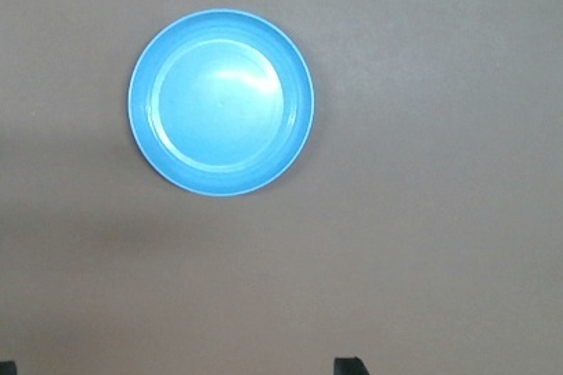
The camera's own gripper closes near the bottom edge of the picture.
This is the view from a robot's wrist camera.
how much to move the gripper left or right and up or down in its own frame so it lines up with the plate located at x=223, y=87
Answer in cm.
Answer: right by 2.7 / up by 10.4
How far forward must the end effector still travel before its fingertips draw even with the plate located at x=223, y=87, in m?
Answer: 0.433
